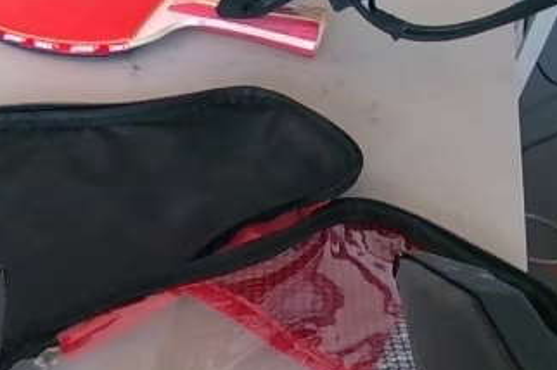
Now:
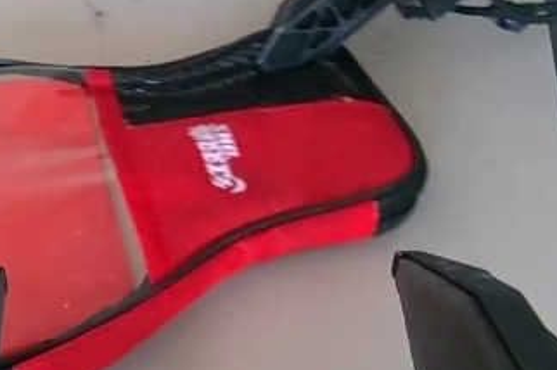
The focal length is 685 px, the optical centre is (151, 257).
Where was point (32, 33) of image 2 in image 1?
[88, 76]
